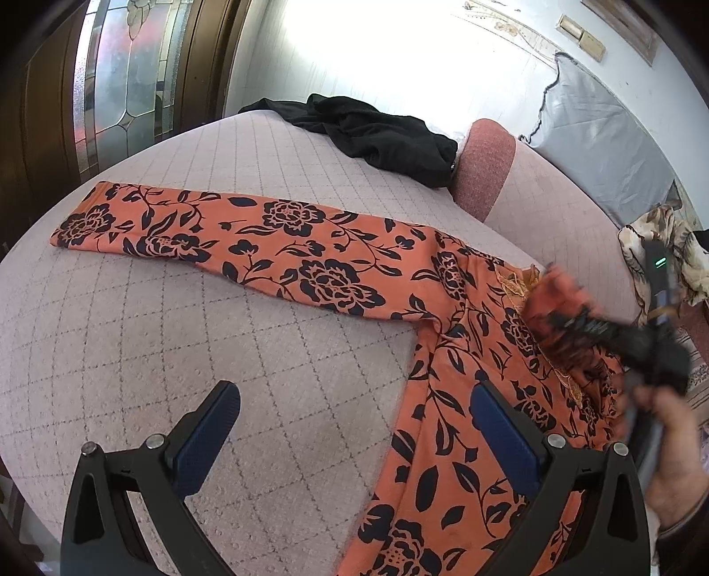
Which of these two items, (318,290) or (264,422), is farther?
(318,290)

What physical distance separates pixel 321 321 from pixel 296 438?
9.4 cm

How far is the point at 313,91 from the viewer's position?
28.06 inches

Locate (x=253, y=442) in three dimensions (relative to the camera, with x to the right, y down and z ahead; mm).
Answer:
(-60, 82, 138)

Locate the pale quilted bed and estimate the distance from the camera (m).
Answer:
[186, 363], 0.152 m

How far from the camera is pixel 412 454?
0.155 m

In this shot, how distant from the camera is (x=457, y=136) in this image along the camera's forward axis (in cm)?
54.3

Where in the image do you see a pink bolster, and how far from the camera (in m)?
(487,173), 0.487 m

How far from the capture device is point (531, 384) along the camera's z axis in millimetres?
242

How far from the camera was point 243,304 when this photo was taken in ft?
0.650

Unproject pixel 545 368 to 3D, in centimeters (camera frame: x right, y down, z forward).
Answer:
(23.6, 7.9, 26.8)

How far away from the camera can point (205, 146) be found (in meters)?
0.346

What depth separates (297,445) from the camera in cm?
14.7

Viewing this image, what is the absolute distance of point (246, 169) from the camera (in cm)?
33.0

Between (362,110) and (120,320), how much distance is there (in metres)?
0.520

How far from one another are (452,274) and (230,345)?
0.237 meters

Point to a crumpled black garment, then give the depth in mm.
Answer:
(376, 133), 427 mm

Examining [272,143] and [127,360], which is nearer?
[127,360]

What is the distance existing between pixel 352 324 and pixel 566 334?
0.249 meters

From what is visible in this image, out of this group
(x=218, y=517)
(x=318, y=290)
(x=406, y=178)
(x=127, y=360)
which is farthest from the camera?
(x=406, y=178)
